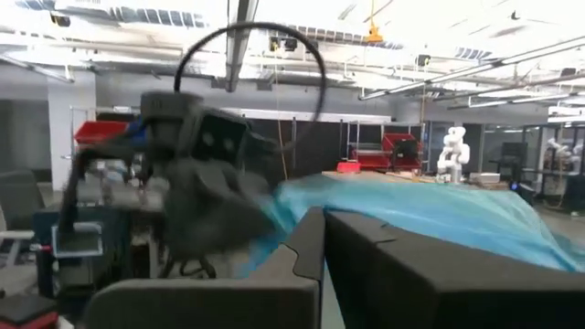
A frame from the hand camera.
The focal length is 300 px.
Query: Checking: how far is the spot at x=135, y=190 from the spot at x=568, y=150 (m)?
Result: 7.17
Query: Checking: how far is the spot at x=287, y=103 from the spot at x=32, y=263 (m)?
Result: 3.78
Query: Checking: how far is the spot at x=63, y=302 from the spot at x=532, y=145 (m)?
Result: 6.90
Query: How far is the spot at x=532, y=145 from me, looking through this camera (m)?
Result: 5.27
